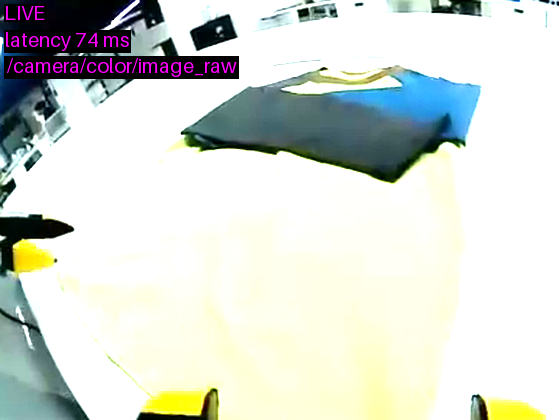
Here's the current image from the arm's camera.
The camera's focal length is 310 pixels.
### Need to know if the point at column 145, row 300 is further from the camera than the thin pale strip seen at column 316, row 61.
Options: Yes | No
No

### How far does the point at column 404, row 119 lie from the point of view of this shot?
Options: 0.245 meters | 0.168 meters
0.245 meters

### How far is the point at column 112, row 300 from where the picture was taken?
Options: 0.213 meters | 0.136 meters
0.213 meters

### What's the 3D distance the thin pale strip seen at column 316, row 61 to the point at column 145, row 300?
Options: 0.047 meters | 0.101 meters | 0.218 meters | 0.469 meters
0.469 meters

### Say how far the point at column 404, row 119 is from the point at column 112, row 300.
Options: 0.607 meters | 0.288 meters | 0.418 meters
0.288 meters

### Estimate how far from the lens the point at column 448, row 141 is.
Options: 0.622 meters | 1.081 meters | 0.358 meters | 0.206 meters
0.206 meters

